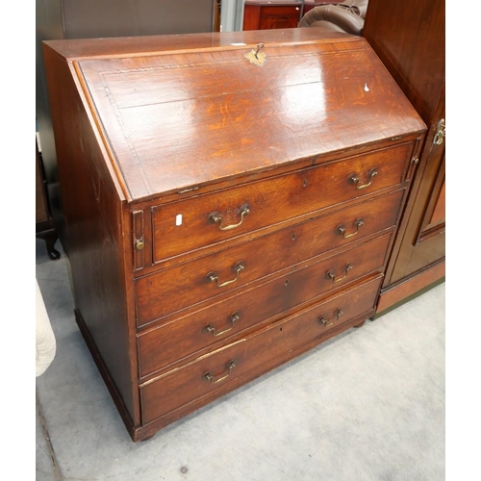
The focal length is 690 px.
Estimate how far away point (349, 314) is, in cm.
240.4
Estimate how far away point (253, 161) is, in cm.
171.6
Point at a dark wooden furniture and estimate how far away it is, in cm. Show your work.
Position in the image: (223, 202)
Opposite edges: (119, 410), (313, 29)
Apparent span = sqrt((313 - 119)^2 + (410 - 29)^2) = 428 px
Actual span: about 114.3 cm
Depth = focal length * actual span / apparent span = 690 * 114.3 / 428 = 184.3 cm
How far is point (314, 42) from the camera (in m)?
1.99
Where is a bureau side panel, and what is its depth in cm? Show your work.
Position in the image: (94, 235)
Opposite edges: (51, 50), (135, 422)
Apparent span = sqrt((135 - 51)^2 + (422 - 50)^2) = 381 px
Actual span: about 101.3 cm
Depth = focal length * actual span / apparent span = 690 * 101.3 / 381 = 183.5 cm
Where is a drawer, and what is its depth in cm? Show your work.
Position in the image: (271, 200)
Opposite edges: (154, 237), (408, 160)
Apparent span = sqrt((408 - 154)^2 + (237 - 160)^2) = 265 px
Actual span: about 69.1 cm
Depth = focal length * actual span / apparent span = 690 * 69.1 / 265 = 179.9 cm
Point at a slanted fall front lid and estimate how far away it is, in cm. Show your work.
Position in the image: (240, 110)
Opposite edges: (98, 121), (401, 92)
Apparent span = sqrt((401 - 98)^2 + (121 - 92)^2) = 304 px
Actual span: about 77.9 cm
Depth = focal length * actual span / apparent span = 690 * 77.9 / 304 = 176.8 cm
